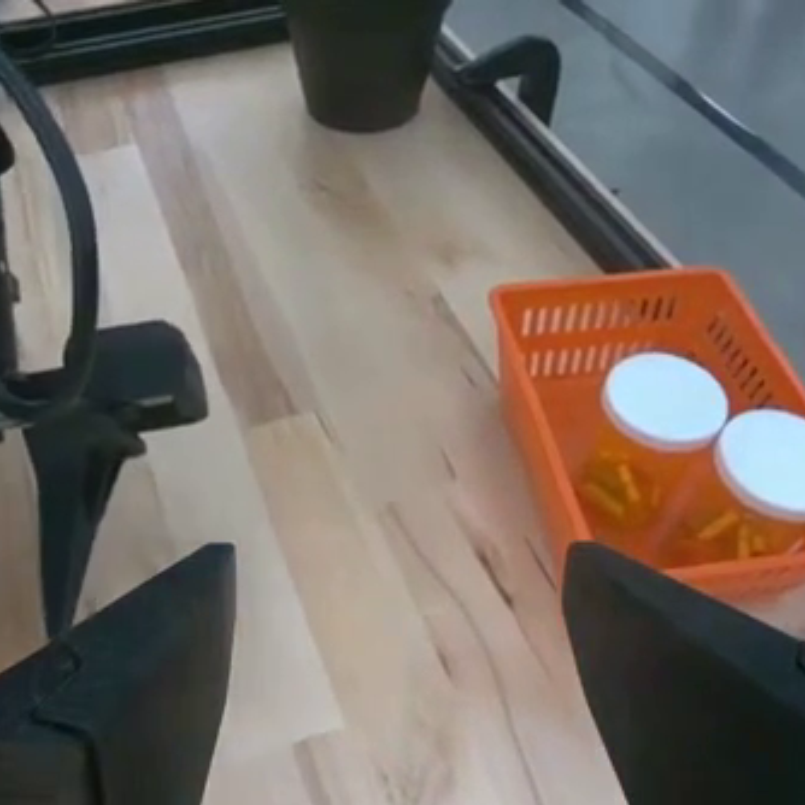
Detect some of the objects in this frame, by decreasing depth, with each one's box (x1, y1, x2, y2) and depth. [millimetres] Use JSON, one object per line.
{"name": "black bin", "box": [282, 0, 448, 133], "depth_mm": 492}
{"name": "orange pill bottle", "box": [574, 352, 728, 564], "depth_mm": 292}

